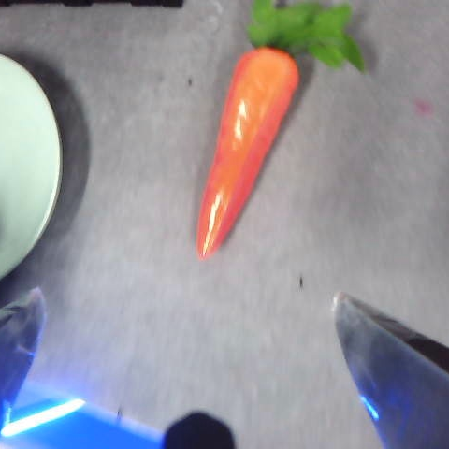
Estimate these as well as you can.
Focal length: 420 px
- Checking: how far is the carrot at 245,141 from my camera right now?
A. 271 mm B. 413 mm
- A
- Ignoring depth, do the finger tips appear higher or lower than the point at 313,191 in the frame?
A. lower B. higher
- A
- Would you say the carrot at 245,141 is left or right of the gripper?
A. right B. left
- A
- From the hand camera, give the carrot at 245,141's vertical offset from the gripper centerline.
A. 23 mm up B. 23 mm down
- A
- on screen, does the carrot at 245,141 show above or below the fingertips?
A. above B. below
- A
